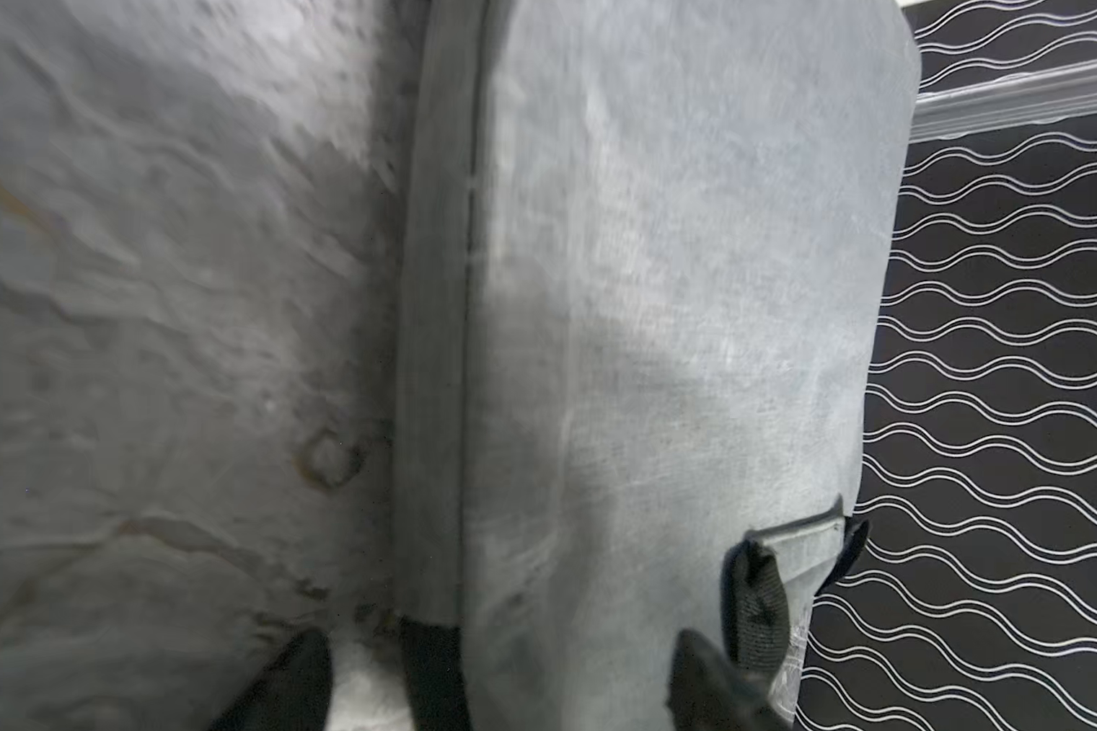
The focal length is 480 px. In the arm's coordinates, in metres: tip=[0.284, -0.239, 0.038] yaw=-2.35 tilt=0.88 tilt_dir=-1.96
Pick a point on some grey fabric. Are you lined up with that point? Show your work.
Grey fabric: pixel (628, 410)
Where the gripper would land, going straight down: (420, 616)
Gap right in the image ≈ 0.046 m
Gap up in the image ≈ 0.042 m
Image right, in the arm's axes = (cos(yaw), sin(yaw)) = (cos(-2.35), sin(-2.35)) = (-0.703, -0.711)
Image up, in the arm's axes = (-sin(yaw), cos(yaw)) = (0.711, -0.703)
Move = gap right × image right + gap up × image up = 0.046 × (-0.703, -0.711) + 0.042 × (0.711, -0.703) = (-0.002, -0.062) m
Goal = tip + move = (0.284, -0.239) + (-0.002, -0.062) = (0.282, -0.301) m
Distance to move = √((-0.002)² + (-0.062)²) = 0.062 m
Lined up (within 0.02 m)? 0.062 ≥ 0.02, so no
